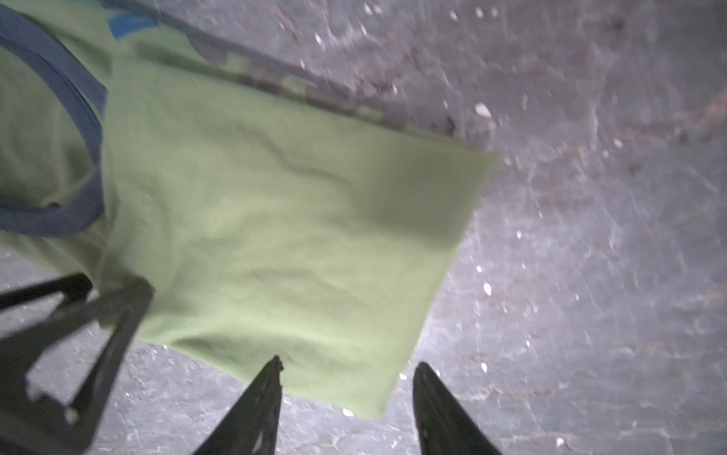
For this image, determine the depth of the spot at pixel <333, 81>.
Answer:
The range from the camera to the spot at pixel <333, 81> is 15.4 cm.
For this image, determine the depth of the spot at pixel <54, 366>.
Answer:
The range from the camera to the spot at pixel <54, 366> is 24.2 cm.
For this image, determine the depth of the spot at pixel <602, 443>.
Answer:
The range from the camera to the spot at pixel <602, 443> is 18.5 cm.
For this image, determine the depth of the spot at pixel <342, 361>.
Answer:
The range from the camera to the spot at pixel <342, 361> is 16.8 cm.
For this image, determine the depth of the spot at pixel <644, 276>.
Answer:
The range from the camera to the spot at pixel <644, 276> is 15.7 cm.
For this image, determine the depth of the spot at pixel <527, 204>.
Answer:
The range from the camera to the spot at pixel <527, 204> is 15.6 cm.
